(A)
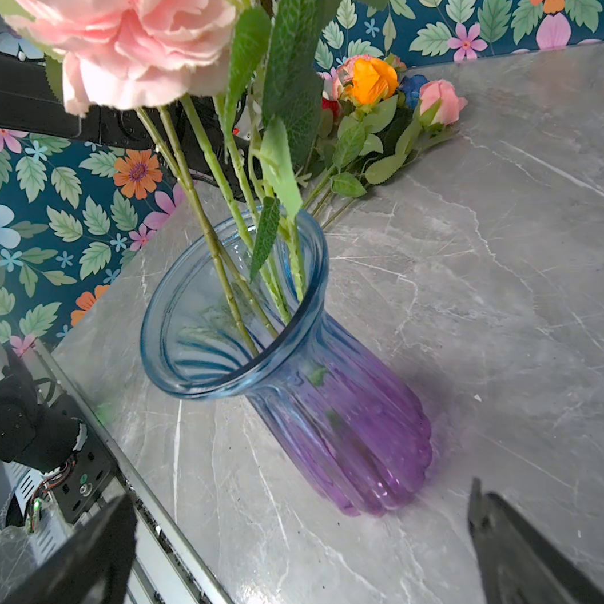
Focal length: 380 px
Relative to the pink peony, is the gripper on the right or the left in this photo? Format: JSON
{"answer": "right"}
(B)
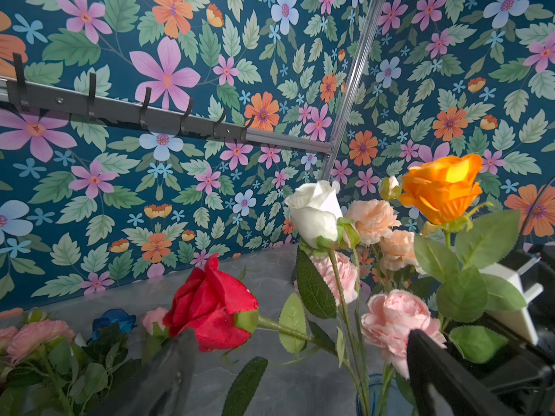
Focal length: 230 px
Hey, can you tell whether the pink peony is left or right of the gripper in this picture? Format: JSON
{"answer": "right"}
